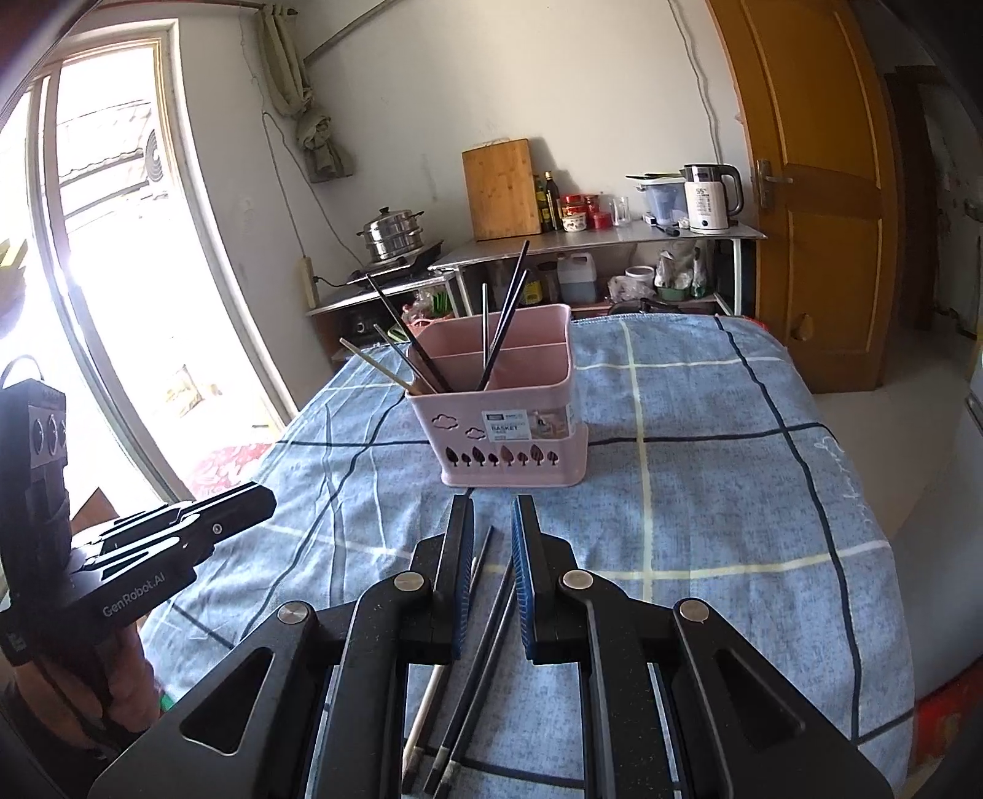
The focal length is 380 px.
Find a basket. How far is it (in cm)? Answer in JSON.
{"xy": [516, 434], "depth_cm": 32.9}
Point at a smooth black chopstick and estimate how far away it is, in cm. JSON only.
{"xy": [472, 716], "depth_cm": 18.8}
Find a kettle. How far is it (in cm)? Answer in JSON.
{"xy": [708, 203], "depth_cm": 92.5}
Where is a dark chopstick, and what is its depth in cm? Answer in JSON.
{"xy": [493, 619], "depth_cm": 25.1}
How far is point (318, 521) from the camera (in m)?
0.378
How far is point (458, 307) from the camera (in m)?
1.386
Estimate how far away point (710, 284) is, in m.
1.353
